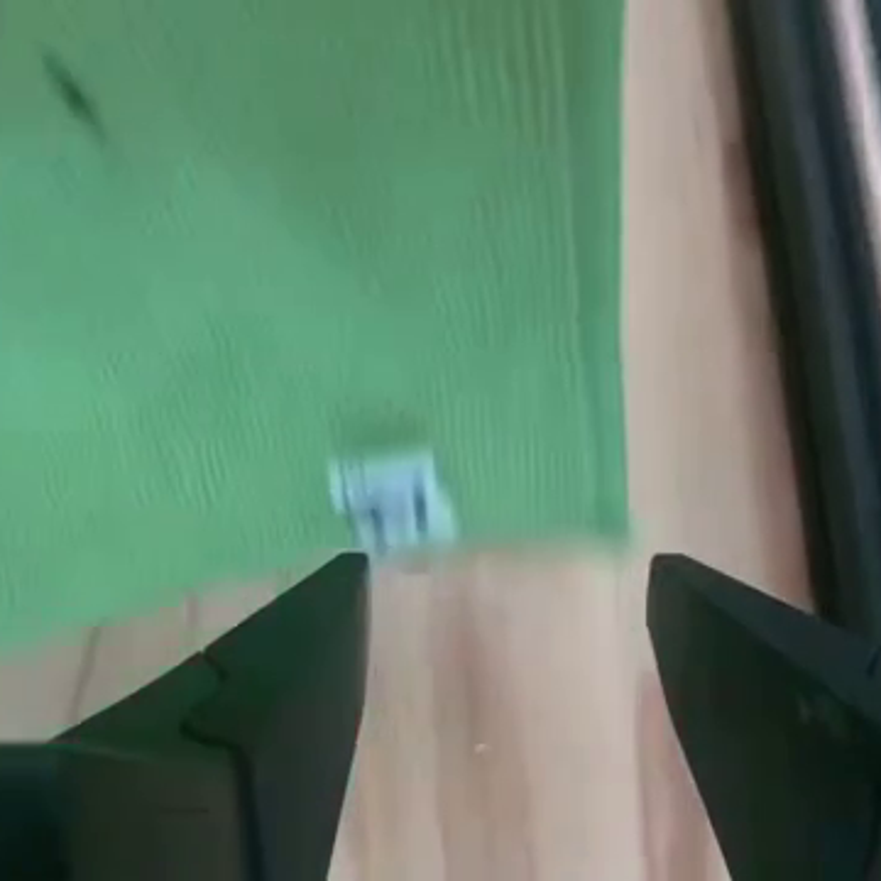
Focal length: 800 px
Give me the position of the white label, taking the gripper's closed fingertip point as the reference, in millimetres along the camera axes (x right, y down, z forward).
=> (-23, -6, 71)
